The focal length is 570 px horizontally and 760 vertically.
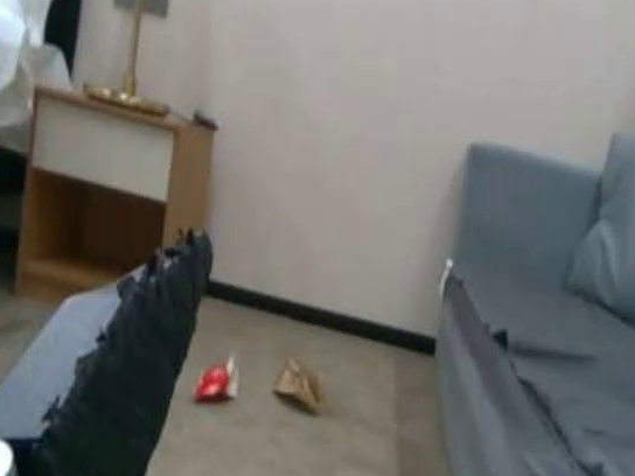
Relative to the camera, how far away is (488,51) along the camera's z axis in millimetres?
1862

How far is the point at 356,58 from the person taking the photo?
1926 mm

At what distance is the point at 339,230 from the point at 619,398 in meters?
1.258

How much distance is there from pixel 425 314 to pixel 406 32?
727 millimetres

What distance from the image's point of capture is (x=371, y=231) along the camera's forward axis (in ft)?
6.438

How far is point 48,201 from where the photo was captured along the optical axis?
68.97 inches

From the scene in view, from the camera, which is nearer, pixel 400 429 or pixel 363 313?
pixel 400 429

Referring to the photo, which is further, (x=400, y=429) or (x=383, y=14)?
(x=383, y=14)

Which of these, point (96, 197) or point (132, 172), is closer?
point (132, 172)

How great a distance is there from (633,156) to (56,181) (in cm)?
168.5

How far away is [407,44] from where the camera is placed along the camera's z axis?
189.8 centimetres

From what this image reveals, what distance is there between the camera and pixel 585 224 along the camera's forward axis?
1682mm

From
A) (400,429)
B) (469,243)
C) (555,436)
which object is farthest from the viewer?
(469,243)

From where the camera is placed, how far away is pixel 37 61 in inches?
71.50

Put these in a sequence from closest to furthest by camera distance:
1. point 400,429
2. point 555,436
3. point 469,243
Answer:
point 555,436, point 400,429, point 469,243

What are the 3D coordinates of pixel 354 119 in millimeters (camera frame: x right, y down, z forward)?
(133, -302, 1943)

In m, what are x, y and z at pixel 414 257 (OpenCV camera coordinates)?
(0.344, 0.050, 1.949)

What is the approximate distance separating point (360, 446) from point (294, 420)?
16.2cm

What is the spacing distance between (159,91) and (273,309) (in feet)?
2.209

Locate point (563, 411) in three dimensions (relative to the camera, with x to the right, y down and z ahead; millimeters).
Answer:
(313, 166, 684)

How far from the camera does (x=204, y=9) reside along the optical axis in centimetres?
198.1

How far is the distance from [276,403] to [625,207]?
1.041 meters

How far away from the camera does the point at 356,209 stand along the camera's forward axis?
1964 millimetres
